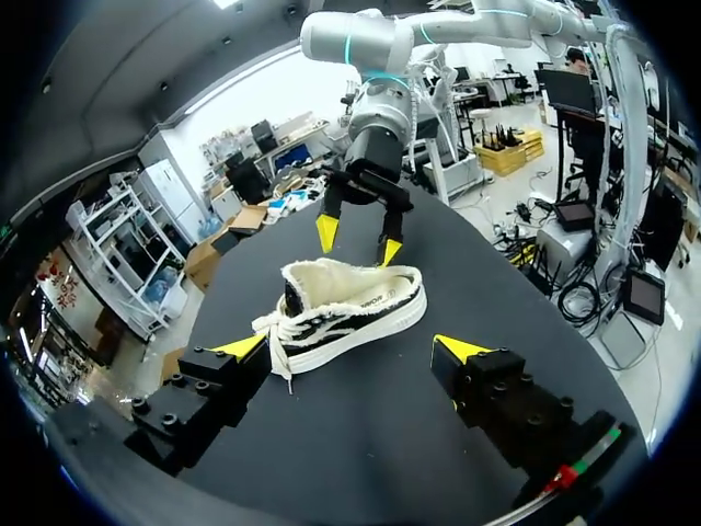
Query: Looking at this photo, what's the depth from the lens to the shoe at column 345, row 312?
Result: Approximately 23.7 cm.
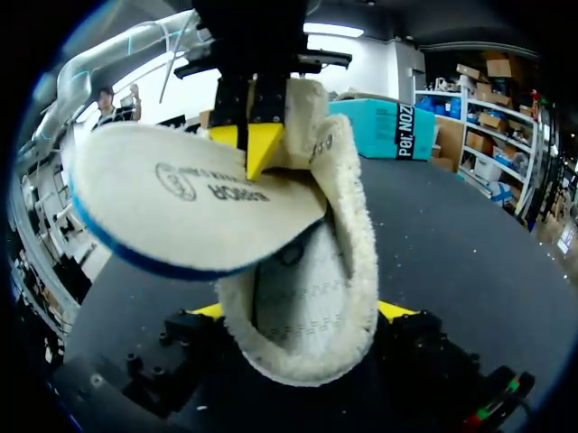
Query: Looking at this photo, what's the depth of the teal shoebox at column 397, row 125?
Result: Approximately 35.9 cm.
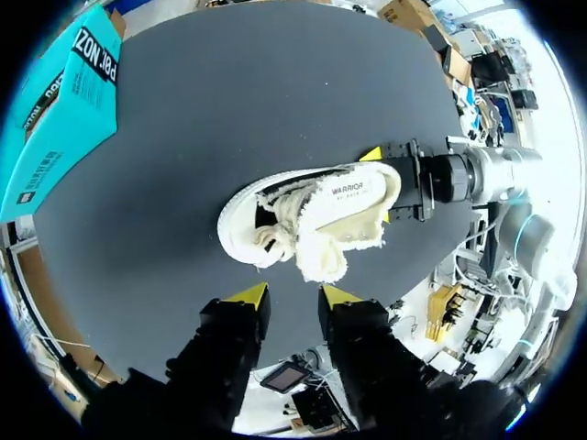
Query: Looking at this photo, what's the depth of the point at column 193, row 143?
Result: Approximately 21.8 cm.
